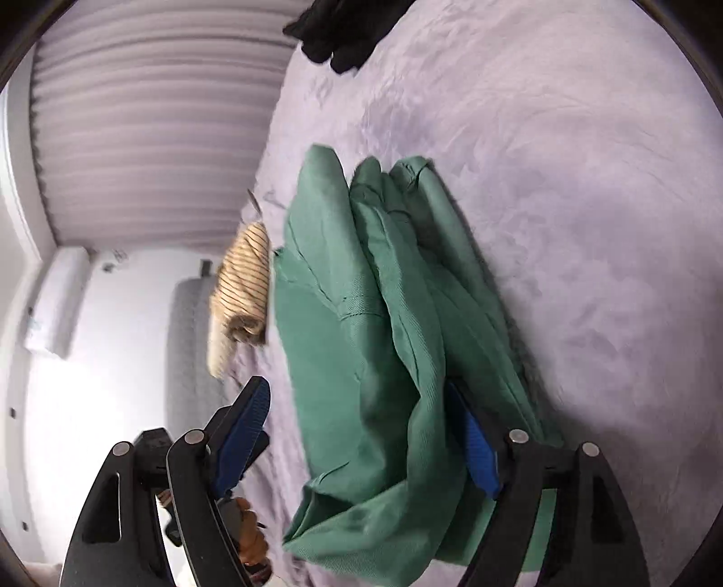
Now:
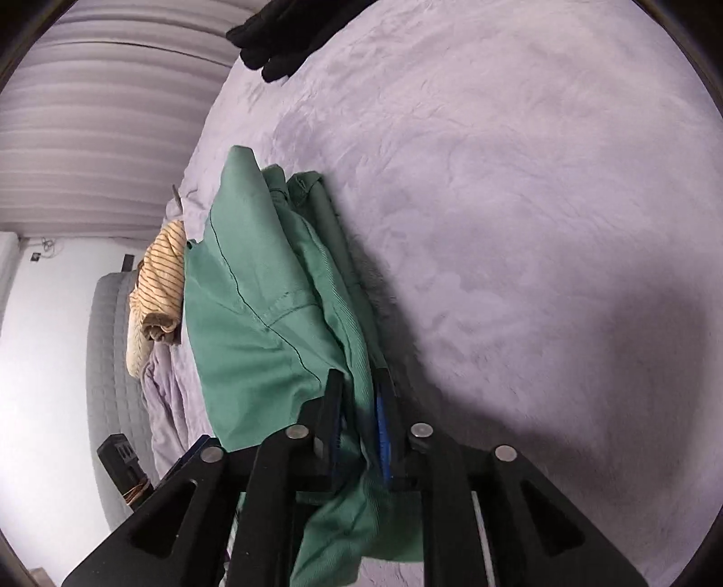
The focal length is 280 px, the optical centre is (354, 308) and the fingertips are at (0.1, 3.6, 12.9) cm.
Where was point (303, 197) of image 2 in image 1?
[411, 183]
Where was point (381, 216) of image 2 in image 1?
[513, 199]
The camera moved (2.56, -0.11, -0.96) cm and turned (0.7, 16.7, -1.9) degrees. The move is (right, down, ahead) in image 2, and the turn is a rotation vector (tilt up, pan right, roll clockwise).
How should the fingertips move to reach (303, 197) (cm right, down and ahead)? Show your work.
Match in image 1: (411, 183)
Lens distortion: too large to triangulate
Depth by eye ≈ 15.7 cm
Right of the camera ≈ -3.1 cm
Down from the camera ≈ -6.7 cm
From the fingertips = (right, down, depth) - fingertips = (-3.1, -6.7, 15.7) - (0.1, 3.6, 12.9) = (-3.2, -10.3, 2.8) cm
Between the fingers? no
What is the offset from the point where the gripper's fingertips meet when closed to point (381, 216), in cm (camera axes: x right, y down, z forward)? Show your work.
Match in image 1: (513, 199)
Lens distortion: too large to triangulate
Depth by eye ≈ 12.4 cm
Right of the camera ≈ 1.2 cm
Down from the camera ≈ -4.3 cm
From the fingertips = (right, down, depth) - fingertips = (1.2, -4.3, 12.4) - (0.1, 3.6, 12.9) = (1.1, -7.9, -0.5) cm
Between the fingers? no
